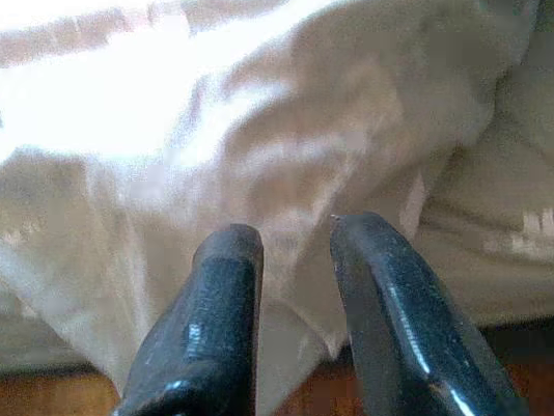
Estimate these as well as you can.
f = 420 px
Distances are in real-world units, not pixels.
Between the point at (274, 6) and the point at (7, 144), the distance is 14.7 cm.
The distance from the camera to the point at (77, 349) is 27.0 cm.
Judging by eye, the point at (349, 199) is 17.6 cm from the camera.
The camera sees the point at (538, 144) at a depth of 25.9 cm.
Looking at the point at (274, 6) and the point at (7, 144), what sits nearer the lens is the point at (274, 6).
